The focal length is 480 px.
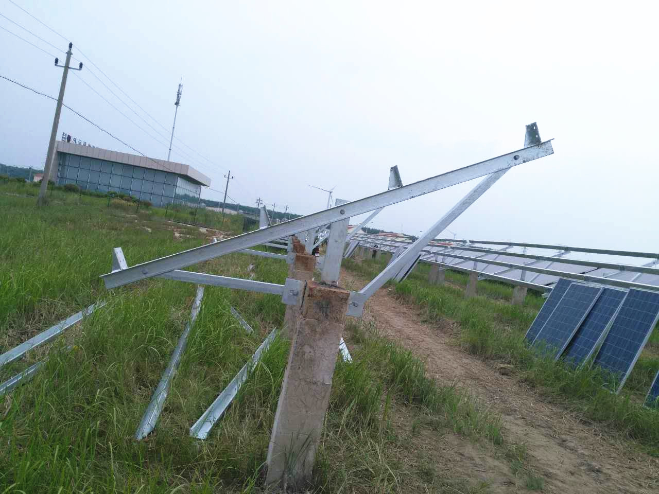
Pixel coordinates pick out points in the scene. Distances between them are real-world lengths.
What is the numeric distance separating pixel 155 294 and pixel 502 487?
11.8 ft

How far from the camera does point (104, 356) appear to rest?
3.22m

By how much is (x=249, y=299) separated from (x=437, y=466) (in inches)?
147

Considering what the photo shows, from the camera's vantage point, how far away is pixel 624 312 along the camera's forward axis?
5152 mm

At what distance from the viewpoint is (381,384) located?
3.61m

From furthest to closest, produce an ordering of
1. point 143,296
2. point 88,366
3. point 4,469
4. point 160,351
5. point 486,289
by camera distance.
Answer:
point 486,289 → point 143,296 → point 160,351 → point 88,366 → point 4,469

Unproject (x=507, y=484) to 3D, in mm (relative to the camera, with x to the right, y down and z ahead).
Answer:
(1043, 1392, 2787)

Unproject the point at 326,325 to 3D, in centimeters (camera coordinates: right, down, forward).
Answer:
(-1, 39, 237)

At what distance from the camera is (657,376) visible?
174 inches

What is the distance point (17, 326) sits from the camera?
3.89 meters

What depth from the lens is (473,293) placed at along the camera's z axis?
10250 millimetres

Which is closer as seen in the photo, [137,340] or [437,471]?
[437,471]

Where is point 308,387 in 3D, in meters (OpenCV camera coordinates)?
(-0.11, 0.70, 2.37)

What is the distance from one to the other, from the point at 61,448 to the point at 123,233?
11.0m

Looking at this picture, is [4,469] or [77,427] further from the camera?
[77,427]

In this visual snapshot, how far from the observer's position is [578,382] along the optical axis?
4574 millimetres

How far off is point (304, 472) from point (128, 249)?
6.59 m

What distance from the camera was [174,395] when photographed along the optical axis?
298 cm

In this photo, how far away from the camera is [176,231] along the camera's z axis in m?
19.5

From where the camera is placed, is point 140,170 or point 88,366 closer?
point 88,366

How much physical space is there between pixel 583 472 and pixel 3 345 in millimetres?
4195

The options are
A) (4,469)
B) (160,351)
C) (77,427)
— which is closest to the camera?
(4,469)

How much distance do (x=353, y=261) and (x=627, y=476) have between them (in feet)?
48.1
